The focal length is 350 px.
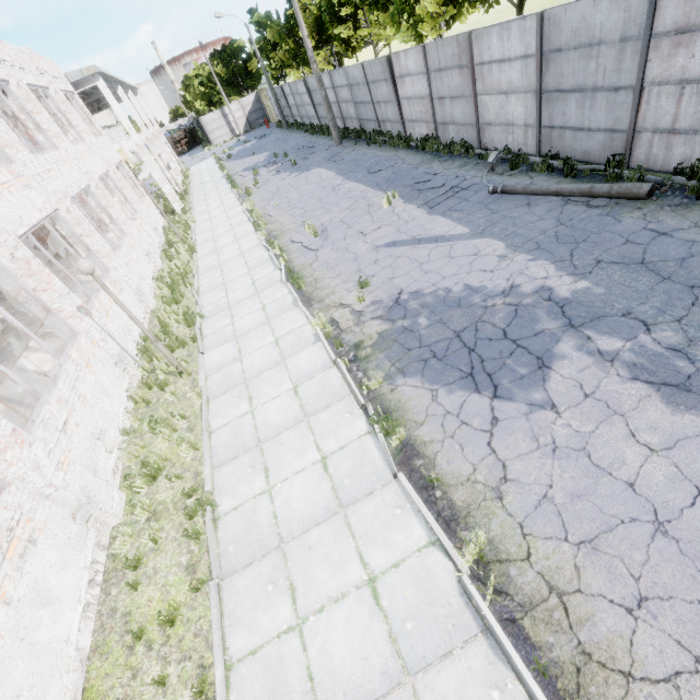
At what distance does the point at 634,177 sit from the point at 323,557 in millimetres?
10755

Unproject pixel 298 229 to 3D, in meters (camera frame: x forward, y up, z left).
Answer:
(14.41, 4.98, 2.14)

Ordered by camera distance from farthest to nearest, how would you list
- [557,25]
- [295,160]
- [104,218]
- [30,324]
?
[295,160] > [104,218] > [30,324] > [557,25]

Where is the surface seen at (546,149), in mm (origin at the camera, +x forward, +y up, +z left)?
(11367, 6518, -6376)

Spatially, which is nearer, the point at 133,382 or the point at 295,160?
the point at 133,382

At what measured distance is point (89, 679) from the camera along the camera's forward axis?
464 cm

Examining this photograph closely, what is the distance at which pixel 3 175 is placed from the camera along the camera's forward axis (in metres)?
8.80

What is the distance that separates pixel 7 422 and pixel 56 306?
395 cm

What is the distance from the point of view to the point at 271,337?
30.1 ft

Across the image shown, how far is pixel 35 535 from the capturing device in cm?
502

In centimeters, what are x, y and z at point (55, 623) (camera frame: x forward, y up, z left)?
(468, -366, 394)

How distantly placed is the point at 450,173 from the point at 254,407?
11514 millimetres

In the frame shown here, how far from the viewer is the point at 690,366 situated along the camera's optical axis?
5.01m

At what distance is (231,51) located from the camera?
148 feet

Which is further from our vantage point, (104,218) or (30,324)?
(104,218)

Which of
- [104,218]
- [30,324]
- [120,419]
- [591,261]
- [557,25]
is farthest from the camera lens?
[104,218]

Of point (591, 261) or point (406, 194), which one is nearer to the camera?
point (591, 261)

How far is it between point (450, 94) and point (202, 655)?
59.6 feet

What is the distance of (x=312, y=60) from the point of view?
2048cm

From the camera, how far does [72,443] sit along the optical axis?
6512 mm

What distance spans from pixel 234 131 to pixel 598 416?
58.1 meters

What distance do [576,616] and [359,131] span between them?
26.1 m

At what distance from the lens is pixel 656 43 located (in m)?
7.61
